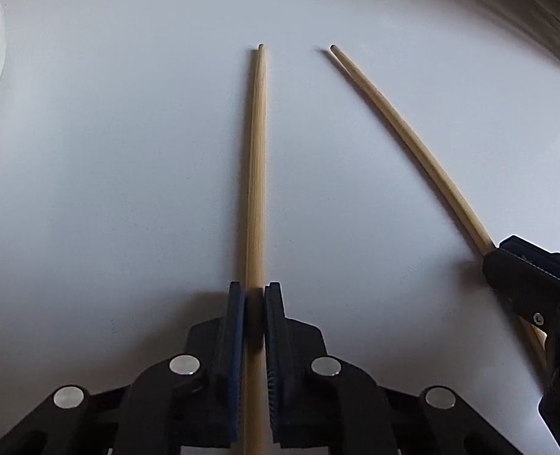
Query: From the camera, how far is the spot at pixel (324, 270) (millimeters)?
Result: Approx. 140 millimeters
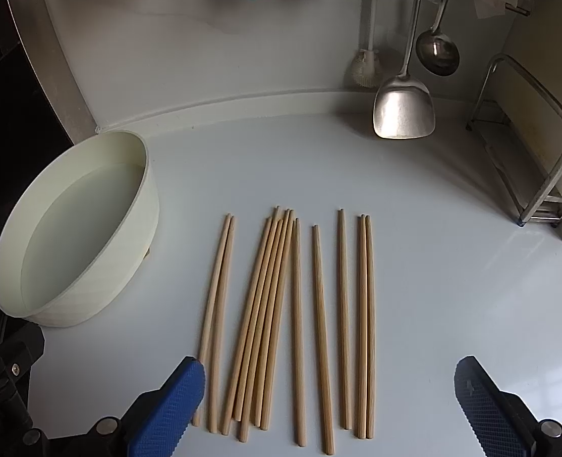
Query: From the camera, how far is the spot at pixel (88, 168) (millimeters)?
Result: Approx. 440 millimeters
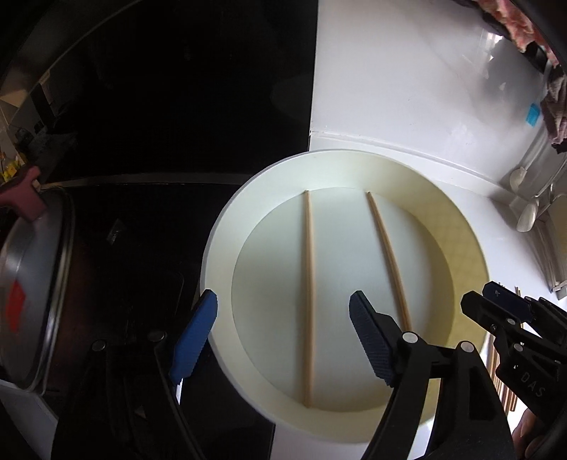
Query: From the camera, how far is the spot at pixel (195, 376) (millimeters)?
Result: Approx. 182 millimeters
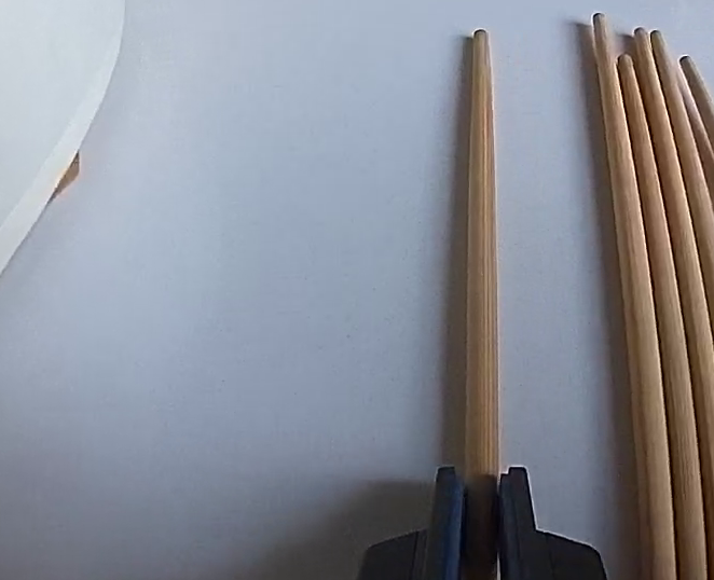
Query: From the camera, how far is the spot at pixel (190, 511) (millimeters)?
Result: Approx. 131 millimeters
